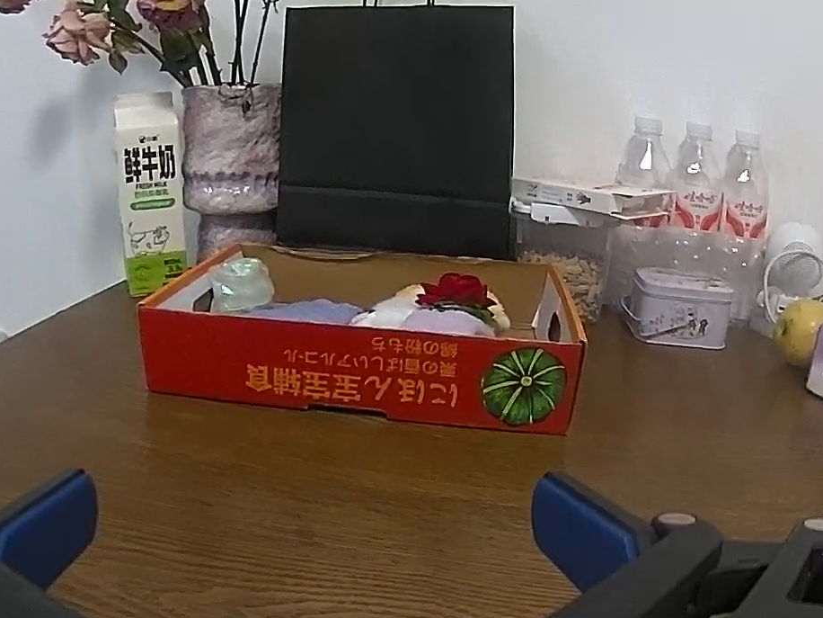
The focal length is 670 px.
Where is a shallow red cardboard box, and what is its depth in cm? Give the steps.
Position in the image: (517, 381)
Edge pixels: (139, 312), (584, 353)
Apparent size = sqrt((584 - 139)**2 + (353 - 312)**2) = 447 px
True size ~ 32.9 cm
Depth = focal length * true size / apparent size = 670 * 32.9 / 447 = 49.3 cm
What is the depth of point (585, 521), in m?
0.11
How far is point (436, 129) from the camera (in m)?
0.67
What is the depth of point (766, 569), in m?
0.07
